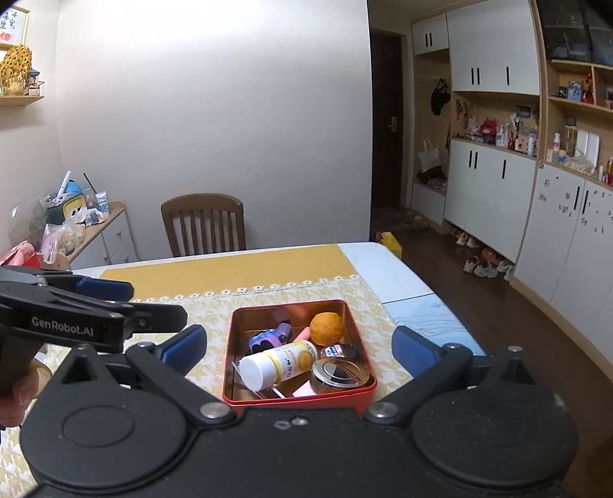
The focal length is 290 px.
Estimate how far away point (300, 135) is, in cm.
127.8
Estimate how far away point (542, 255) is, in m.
1.428
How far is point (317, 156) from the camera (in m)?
1.339
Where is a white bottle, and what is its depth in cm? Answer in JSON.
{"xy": [264, 369], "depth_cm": 31.1}
